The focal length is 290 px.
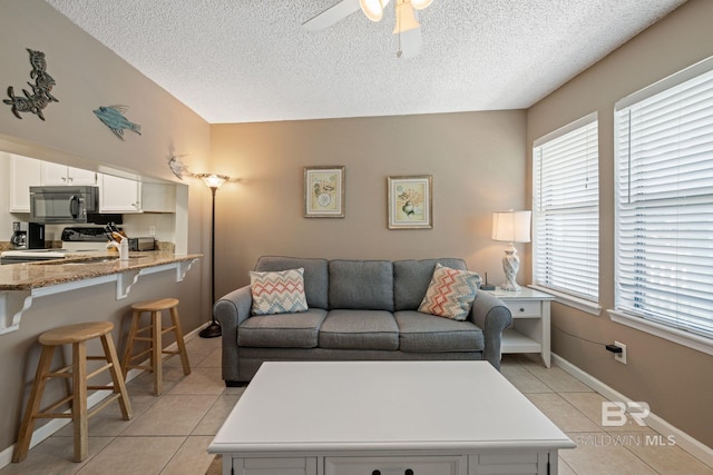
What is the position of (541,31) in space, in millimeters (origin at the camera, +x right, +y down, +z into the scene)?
(1222, -1358, 1898)

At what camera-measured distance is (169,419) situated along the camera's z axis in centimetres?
187

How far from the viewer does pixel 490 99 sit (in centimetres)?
289

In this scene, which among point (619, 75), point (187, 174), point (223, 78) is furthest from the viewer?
point (187, 174)

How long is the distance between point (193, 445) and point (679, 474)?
2571 millimetres

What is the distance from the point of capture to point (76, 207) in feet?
9.81

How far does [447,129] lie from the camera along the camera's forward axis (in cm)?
320

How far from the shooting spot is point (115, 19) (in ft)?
5.91

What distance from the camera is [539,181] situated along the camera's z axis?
117 inches

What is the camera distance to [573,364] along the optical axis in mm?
2473

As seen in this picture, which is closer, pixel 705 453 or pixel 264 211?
pixel 705 453

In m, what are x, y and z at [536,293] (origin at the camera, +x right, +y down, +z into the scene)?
(1.69, 0.52, 2.71)

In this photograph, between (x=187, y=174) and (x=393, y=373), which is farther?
(x=187, y=174)

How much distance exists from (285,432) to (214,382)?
159 cm

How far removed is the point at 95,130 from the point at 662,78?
3703mm

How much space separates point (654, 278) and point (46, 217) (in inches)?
210

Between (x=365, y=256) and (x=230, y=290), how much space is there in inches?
66.5

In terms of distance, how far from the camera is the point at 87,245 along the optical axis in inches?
132

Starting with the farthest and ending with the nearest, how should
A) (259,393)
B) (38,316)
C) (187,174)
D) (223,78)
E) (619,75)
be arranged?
(187,174)
(223,78)
(619,75)
(38,316)
(259,393)

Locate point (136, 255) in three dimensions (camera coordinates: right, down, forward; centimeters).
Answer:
(-213, 17, 279)

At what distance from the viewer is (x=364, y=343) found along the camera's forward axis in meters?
2.22

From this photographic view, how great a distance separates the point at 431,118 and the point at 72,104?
302 centimetres

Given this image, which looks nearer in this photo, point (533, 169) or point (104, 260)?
point (104, 260)
